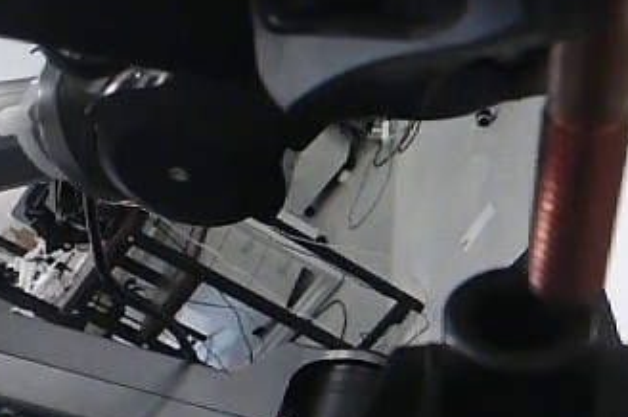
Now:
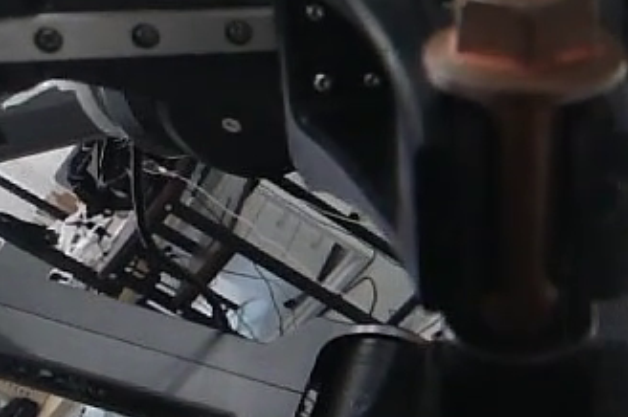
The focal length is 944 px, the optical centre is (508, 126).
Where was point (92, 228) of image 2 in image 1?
[52, 264]
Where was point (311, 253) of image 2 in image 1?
[278, 279]
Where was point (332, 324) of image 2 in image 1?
[303, 350]
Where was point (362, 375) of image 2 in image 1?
[334, 405]
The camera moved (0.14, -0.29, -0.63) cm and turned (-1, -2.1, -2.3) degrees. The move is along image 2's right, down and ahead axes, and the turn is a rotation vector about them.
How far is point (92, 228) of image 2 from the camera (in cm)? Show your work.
Match in image 1: (52, 264)
Lens distortion: small
With the camera's turn undone = (52, 264) rotated by (1, 2.1, 2.3) degrees = (90, 228)
Parallax in x = 90 - 92 = -2 px, too small to triangulate
Depth ≈ 256.2 cm
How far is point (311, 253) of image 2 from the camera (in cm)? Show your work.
Match in image 1: (278, 279)
Lens distortion: small
With the camera's turn undone = (278, 279) rotated by (1, 2.1, 2.3) degrees = (309, 252)
Parallax in x = 309 - 311 = -2 px, too small to triangulate
Depth ≈ 326.5 cm
